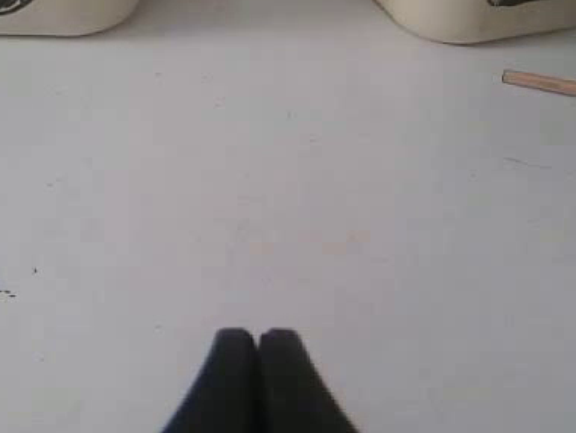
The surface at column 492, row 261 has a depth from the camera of 0.34 meters.
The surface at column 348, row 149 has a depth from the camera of 0.40 meters.
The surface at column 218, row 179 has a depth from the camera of 0.37 meters.
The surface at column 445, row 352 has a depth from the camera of 0.29 meters.
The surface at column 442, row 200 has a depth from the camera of 0.37 meters.
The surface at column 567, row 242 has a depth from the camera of 0.35 meters.
